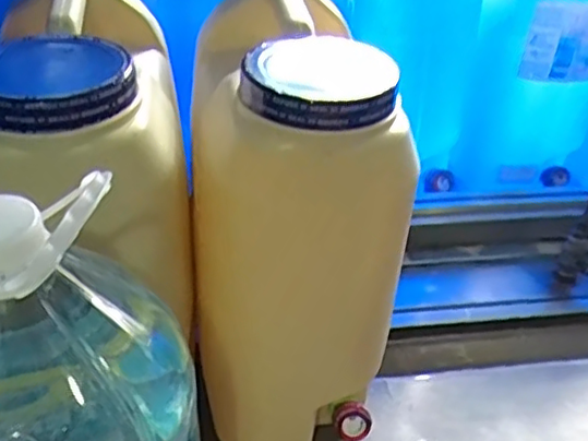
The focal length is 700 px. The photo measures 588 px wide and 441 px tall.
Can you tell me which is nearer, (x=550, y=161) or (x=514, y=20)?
(x=514, y=20)

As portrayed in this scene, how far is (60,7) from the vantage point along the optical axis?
0.59m

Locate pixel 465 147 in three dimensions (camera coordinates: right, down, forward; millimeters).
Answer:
(271, -115, 1105)

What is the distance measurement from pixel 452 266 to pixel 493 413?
291 mm

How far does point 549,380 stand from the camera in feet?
2.82

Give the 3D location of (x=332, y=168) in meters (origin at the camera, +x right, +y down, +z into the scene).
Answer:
(0.028, -0.038, 0.514)

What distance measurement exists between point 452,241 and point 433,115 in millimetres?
198

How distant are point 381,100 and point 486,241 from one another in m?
0.64

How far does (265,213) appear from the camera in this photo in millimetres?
553

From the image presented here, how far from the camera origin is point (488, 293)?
996mm

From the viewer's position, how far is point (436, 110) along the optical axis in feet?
3.54

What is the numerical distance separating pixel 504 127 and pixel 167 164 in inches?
27.59

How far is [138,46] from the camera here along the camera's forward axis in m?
0.69

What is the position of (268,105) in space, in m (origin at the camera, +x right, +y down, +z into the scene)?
(-0.018, -0.081, 0.492)

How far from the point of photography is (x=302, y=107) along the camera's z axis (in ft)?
1.57

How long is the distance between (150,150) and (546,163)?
0.81 meters

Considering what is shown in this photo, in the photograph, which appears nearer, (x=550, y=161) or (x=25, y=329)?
(x=25, y=329)

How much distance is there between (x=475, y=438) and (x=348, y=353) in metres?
0.22

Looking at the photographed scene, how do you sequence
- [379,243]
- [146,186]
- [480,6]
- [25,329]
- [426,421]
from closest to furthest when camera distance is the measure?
1. [25,329]
2. [146,186]
3. [379,243]
4. [426,421]
5. [480,6]

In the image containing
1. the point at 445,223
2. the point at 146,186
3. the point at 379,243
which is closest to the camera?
the point at 146,186

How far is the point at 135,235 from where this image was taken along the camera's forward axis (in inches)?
20.89

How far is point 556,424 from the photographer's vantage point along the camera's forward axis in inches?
31.91

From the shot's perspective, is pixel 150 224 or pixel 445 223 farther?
pixel 445 223
